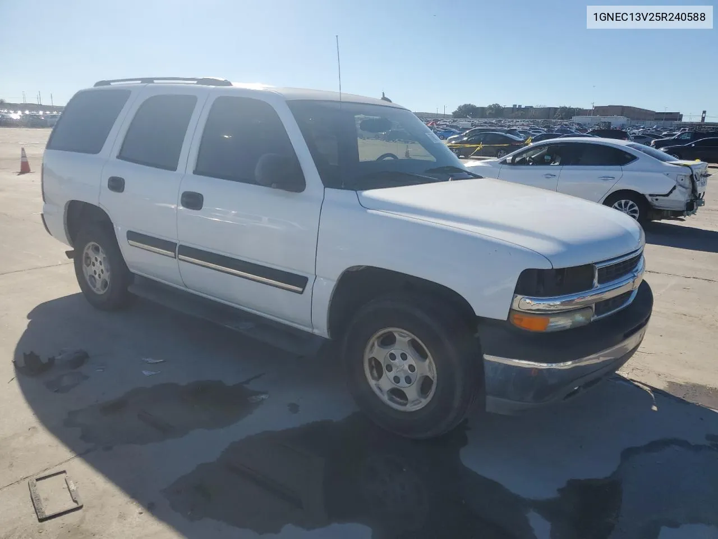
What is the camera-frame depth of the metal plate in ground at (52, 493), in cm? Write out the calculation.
Edge pixels: (31, 502), (76, 488)
True size across the view ≈ 23.4 cm
Size in pixels = sqrt((76 - 31)^2 + (502 - 488)^2) = 47 px
Focal length ≈ 560 px
Distance = focal length * true size / size in pixels = 560 * 23.4 / 47 = 278.8 cm
